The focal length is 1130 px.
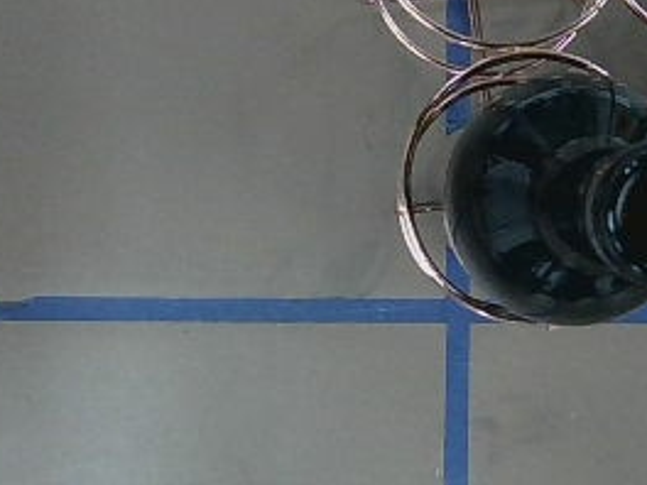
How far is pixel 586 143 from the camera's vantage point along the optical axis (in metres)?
0.299

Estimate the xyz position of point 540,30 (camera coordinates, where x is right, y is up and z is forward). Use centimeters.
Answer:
(9.0, 8.8, 46.6)

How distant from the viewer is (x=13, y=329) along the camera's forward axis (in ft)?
1.567

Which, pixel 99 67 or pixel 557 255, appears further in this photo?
pixel 99 67

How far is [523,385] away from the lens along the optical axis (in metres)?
0.465

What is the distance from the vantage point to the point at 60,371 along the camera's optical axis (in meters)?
0.477

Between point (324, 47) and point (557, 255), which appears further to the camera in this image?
point (324, 47)

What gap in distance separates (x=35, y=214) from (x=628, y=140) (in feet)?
0.867

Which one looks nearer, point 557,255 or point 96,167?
point 557,255

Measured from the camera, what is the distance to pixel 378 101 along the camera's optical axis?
18.46 inches

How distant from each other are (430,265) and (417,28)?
0.102 meters

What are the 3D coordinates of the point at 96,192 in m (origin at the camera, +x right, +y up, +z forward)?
(-0.092, 0.020, 0.475)

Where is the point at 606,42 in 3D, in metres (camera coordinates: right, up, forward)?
(0.118, 0.084, 0.464)

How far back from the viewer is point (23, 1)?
477 mm

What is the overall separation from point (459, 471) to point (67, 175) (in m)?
0.202

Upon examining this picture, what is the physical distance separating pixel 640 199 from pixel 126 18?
299mm

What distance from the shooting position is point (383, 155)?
469mm

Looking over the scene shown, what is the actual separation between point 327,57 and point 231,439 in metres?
0.162

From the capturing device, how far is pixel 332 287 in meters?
0.470

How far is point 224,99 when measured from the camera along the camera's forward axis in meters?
0.472

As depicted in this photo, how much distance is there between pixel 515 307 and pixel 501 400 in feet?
0.469
